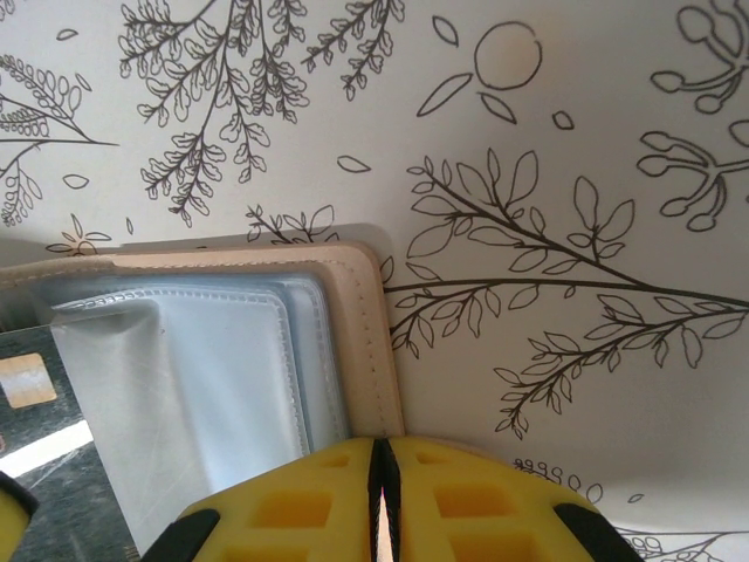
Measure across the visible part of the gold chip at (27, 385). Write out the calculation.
Physical span ≈ 1.2 cm
Opposite edges: (20, 356), (32, 405)
Span in the image = √((32 - 20)² + (405 - 356)²) = 50 px
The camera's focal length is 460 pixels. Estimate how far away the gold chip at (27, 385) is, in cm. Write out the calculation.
Distance from the camera = focal length × physical span / span in the image = 460 × 1.2 / 50 = 11.0 cm
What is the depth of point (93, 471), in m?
0.113
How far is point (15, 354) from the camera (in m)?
0.101
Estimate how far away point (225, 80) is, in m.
0.076
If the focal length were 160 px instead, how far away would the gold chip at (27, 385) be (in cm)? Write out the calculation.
Distance from the camera = focal length × physical span / span in the image = 160 × 1.2 / 50 = 3.8 cm
